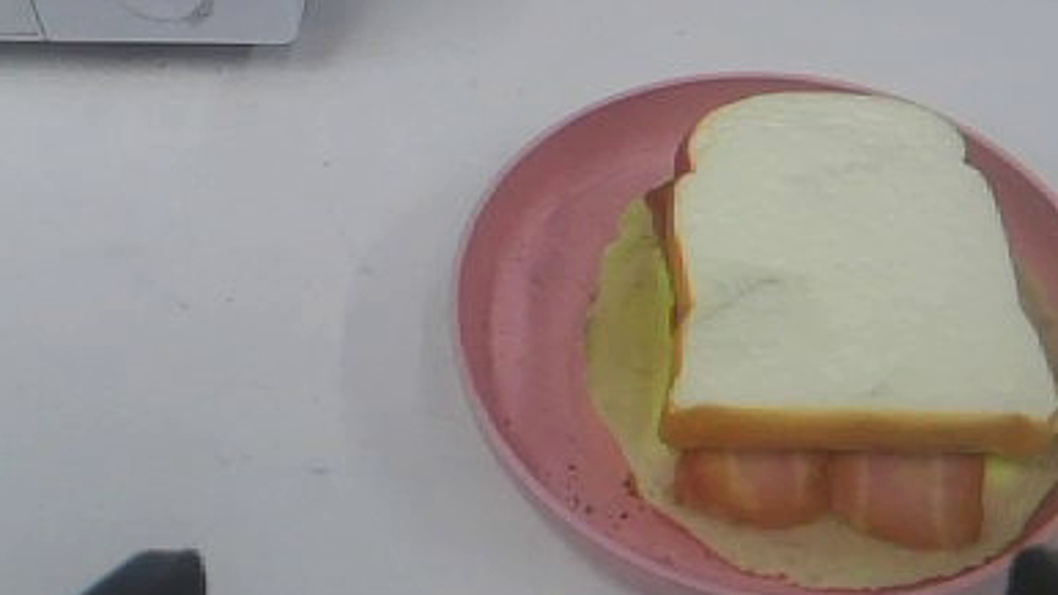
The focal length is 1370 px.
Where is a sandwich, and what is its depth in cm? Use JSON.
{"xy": [823, 385], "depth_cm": 37.6}
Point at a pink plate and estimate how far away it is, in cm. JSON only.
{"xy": [544, 223], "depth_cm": 46.7}
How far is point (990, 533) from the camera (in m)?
0.388
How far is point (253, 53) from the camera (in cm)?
53.5
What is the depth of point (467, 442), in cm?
42.3
